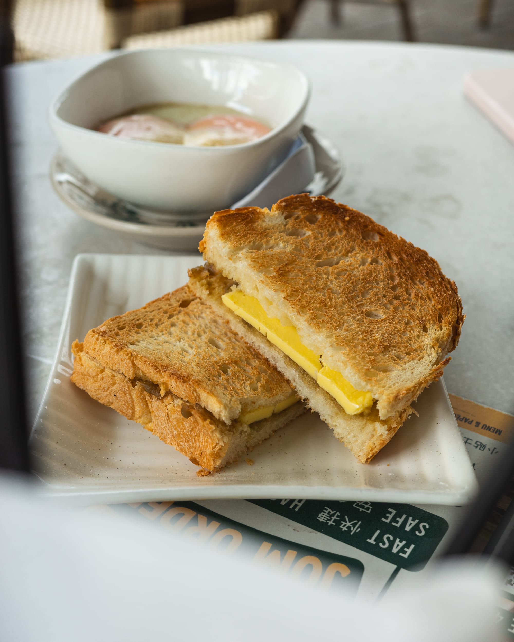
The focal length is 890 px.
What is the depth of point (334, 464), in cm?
35.4
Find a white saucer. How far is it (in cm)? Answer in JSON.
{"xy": [281, 460], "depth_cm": 35.4}
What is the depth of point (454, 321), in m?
0.39
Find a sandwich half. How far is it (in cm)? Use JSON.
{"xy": [334, 309], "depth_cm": 38.7}
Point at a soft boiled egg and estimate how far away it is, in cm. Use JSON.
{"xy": [144, 128], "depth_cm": 46.8}
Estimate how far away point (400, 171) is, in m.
0.56
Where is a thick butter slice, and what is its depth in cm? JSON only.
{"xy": [298, 353], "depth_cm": 37.9}
